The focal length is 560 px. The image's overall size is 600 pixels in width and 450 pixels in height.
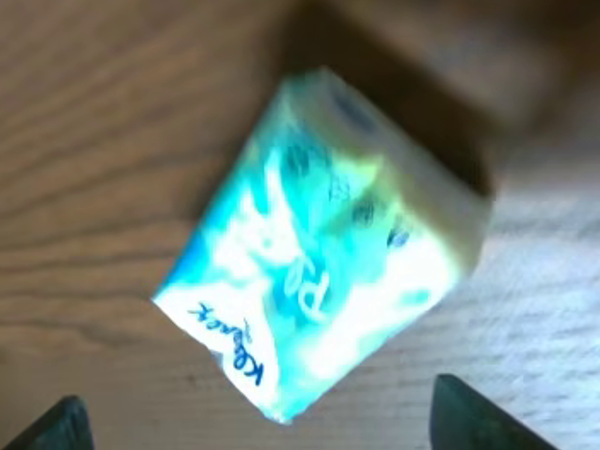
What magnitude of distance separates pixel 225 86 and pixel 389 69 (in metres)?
0.043

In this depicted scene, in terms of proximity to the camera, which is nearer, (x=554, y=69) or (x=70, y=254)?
(x=554, y=69)

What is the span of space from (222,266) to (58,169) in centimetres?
9.4

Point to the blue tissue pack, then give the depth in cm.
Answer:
[317,244], 10.9 cm

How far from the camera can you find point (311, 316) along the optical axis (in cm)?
11.5

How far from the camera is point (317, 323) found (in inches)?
4.54

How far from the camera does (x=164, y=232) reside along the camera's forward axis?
17.2cm

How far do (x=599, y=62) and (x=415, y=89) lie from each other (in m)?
0.034

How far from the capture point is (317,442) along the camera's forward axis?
0.596 feet

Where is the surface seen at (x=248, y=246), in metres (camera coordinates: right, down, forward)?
(-0.011, 0.005, 0.117)

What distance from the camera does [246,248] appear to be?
117 mm

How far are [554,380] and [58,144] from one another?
160mm

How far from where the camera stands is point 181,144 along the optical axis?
156 millimetres

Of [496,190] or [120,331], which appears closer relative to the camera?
[496,190]

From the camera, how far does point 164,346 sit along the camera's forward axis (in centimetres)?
19.6

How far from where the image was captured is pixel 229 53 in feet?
0.452

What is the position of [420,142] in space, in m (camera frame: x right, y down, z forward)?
(0.027, -0.018, 0.127)

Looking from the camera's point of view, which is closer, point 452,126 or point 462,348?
point 452,126
